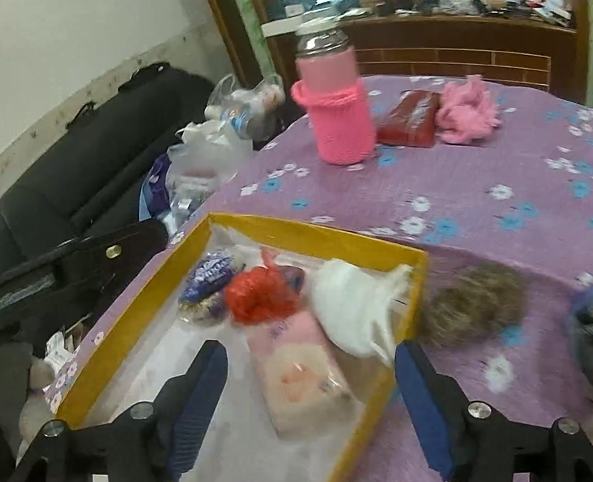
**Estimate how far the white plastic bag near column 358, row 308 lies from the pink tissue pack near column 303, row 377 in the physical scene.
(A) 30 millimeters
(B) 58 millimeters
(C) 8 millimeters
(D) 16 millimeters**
(B)

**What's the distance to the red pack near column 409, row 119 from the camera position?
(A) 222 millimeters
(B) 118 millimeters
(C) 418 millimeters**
(C)

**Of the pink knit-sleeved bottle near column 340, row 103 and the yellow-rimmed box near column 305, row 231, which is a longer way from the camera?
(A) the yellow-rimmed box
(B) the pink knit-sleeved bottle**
(B)

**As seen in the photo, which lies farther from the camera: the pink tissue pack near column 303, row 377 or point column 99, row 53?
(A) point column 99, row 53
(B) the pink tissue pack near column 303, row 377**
(A)

